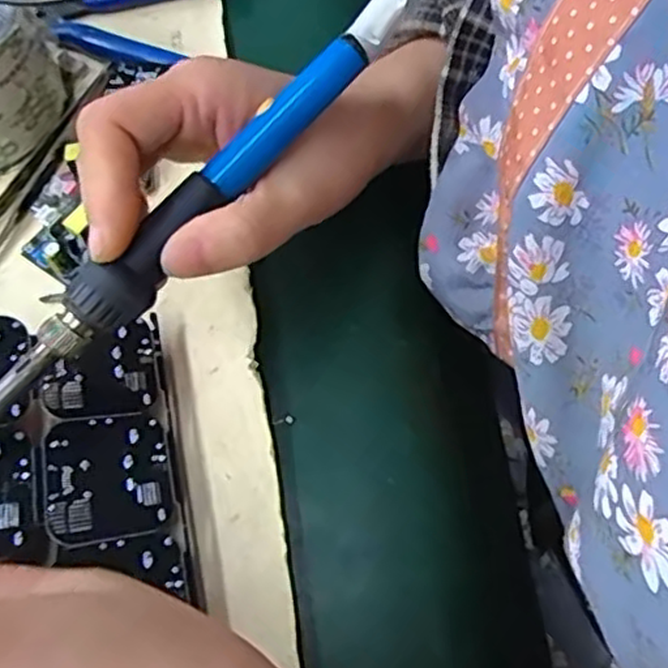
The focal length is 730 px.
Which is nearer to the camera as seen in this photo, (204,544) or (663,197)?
(663,197)

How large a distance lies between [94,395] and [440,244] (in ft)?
0.428

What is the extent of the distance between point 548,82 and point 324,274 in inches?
5.02

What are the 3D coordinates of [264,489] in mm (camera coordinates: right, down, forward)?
(-23, 51, 261)

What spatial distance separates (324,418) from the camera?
276mm

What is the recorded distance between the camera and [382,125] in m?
0.269

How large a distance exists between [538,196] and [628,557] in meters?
0.100

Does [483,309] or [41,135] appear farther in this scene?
[41,135]

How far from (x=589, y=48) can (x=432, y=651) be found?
190 mm

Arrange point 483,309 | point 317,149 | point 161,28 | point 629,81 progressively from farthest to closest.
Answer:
point 161,28 > point 483,309 > point 317,149 > point 629,81

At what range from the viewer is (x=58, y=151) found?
1.077 feet

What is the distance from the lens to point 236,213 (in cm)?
22.4

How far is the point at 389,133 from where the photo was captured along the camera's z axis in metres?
0.272

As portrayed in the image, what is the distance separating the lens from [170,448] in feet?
0.865

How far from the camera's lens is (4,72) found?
30.2cm

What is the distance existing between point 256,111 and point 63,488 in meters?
0.132

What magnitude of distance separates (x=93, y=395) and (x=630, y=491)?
0.180 meters

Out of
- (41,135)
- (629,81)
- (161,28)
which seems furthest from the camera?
(161,28)

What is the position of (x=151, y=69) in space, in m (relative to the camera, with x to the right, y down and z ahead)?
(-0.085, -0.125, 0.343)

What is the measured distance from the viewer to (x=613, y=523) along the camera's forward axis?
16.8cm

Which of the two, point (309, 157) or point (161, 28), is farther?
point (161, 28)

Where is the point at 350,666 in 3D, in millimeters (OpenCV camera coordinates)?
(6, 99, 236)

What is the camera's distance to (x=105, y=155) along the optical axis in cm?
21.5
